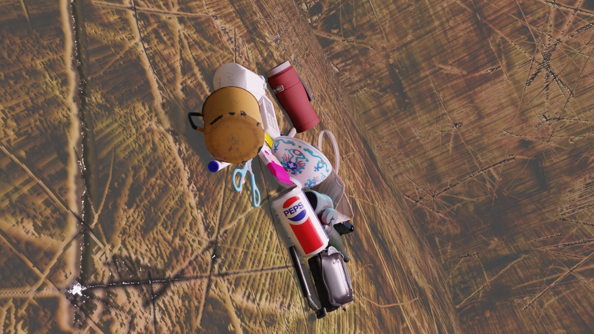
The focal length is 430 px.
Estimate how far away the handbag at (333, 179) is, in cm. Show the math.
Edge pixels: (320, 131), (341, 222)
True span across the view ≈ 22.1 cm
Span in pixels = √((341 - 320)² + (222 - 131)²) = 93 px
Distance = focal length × true span / span in pixels = 430 × 22.1 / 93 = 102.2 cm
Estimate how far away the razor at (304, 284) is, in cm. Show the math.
Edge pixels: (288, 248), (322, 317)
True span across the view ≈ 14.6 cm
Span in pixels = √((322 - 288)² + (317 - 248)²) = 77 px
Distance = focal length × true span / span in pixels = 430 × 14.6 / 77 = 81.5 cm
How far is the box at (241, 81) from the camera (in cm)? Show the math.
Edge pixels: (214, 74), (266, 87)
True span across the view ≈ 11.2 cm
Span in pixels = √((266 - 214)² + (87 - 74)²) = 54 px
Distance = focal length × true span / span in pixels = 430 × 11.2 / 54 = 89.2 cm
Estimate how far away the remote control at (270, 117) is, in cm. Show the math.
Edge pixels: (263, 95), (274, 139)
True span across the view ≈ 11.2 cm
Span in pixels = √((274 - 263)² + (139 - 95)²) = 45 px
Distance = focal length × true span / span in pixels = 430 × 11.2 / 45 = 107.0 cm
